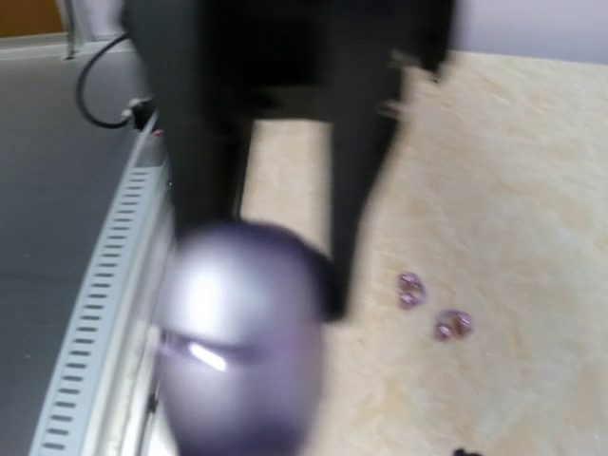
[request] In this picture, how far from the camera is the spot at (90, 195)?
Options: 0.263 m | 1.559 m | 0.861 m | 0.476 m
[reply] 0.476 m
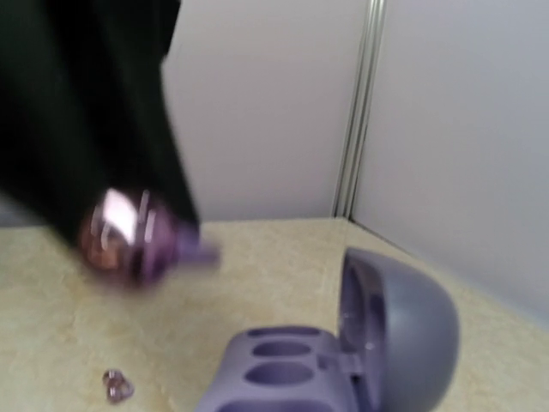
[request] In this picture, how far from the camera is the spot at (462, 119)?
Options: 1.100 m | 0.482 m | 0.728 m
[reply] 0.728 m
